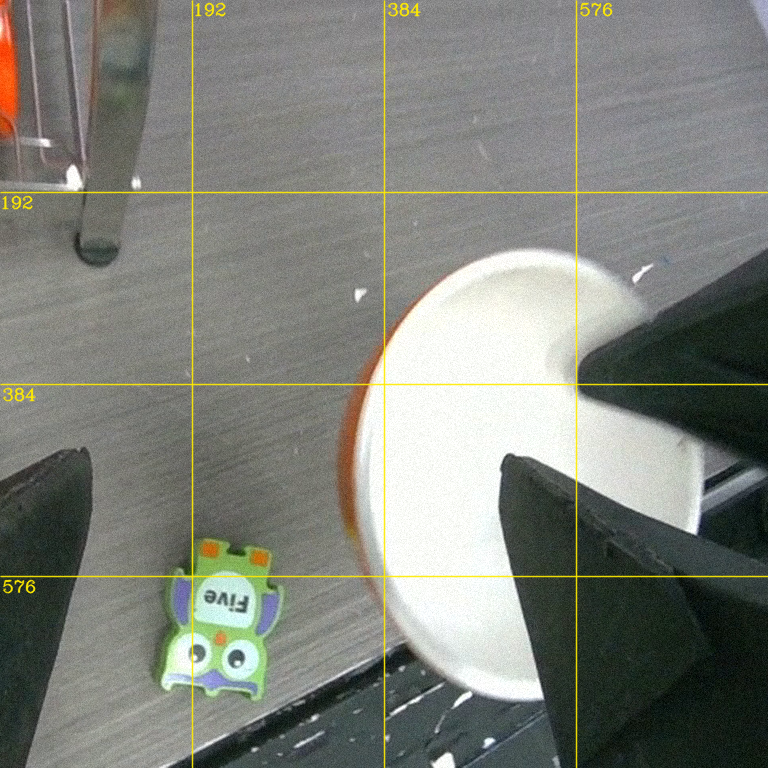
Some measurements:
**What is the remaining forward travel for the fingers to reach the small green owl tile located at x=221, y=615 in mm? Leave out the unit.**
44

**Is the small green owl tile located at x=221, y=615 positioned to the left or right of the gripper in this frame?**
left

